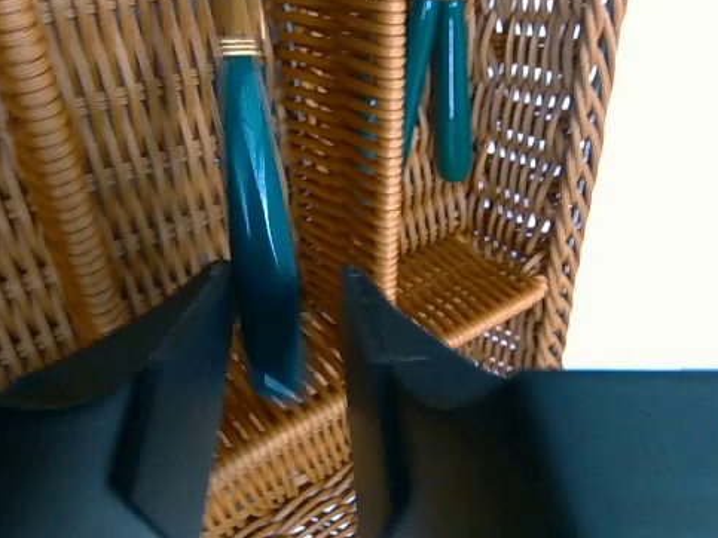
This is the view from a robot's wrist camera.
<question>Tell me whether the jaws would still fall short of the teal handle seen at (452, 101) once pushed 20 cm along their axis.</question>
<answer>no</answer>
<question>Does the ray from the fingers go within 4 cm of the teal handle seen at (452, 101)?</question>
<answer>no</answer>
